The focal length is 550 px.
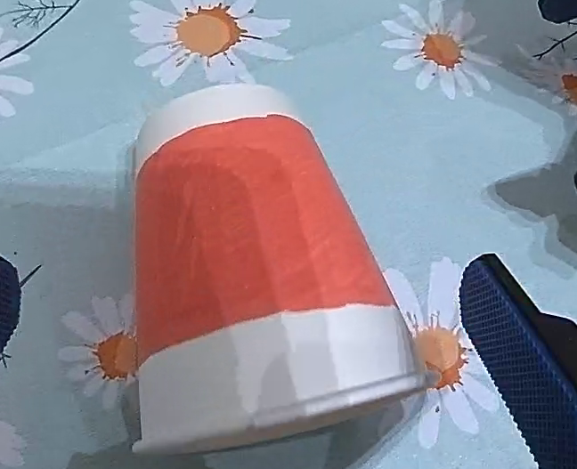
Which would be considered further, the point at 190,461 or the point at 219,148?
the point at 190,461

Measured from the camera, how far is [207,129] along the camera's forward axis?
0.138 m

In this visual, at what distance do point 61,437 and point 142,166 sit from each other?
9.1 centimetres

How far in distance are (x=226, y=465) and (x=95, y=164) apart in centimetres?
11.3

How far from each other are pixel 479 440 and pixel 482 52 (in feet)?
0.542

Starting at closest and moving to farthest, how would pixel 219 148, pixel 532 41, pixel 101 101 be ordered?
1. pixel 219 148
2. pixel 101 101
3. pixel 532 41

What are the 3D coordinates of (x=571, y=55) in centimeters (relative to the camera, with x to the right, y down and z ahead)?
(14.4, -8.1, 23.9)

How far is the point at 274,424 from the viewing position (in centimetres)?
10.4

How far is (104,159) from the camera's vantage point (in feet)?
0.616

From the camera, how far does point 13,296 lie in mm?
108

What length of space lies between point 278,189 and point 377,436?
0.093 m

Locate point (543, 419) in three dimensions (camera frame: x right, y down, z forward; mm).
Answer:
(43, 34, 84)

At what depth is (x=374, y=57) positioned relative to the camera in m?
0.220

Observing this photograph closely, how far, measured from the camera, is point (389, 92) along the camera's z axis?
0.705ft

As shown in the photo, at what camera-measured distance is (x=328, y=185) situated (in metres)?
0.142

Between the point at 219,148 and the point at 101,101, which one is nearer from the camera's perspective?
the point at 219,148

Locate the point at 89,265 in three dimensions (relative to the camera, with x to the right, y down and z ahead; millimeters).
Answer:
(-65, 12, 175)

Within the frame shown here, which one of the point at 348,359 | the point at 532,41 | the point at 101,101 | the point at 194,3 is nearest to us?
the point at 348,359

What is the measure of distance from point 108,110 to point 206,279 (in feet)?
0.346

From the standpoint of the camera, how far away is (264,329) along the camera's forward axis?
11.2 centimetres

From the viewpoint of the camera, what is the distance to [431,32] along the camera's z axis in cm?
22.9

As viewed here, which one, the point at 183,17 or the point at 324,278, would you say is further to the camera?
the point at 183,17

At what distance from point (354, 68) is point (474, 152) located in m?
0.060
